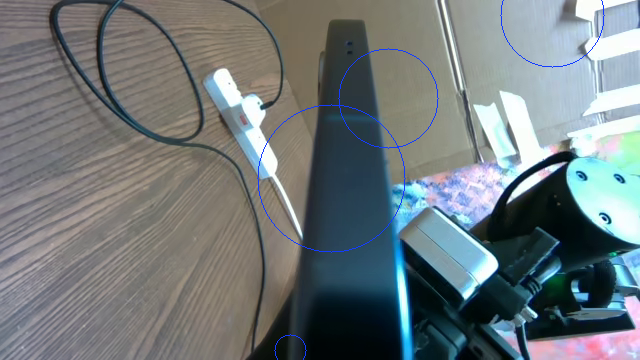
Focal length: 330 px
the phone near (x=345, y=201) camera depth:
0.057 m
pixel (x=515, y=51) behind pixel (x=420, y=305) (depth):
0.600 m
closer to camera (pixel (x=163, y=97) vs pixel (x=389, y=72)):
Pixel (x=163, y=97)
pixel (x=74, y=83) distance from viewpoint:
0.319 m
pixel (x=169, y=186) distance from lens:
0.398 m
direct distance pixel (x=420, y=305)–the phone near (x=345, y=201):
0.158 m
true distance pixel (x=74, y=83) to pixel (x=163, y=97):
0.119 m
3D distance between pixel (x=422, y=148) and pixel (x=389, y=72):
0.236 m
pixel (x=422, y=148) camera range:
0.936 m
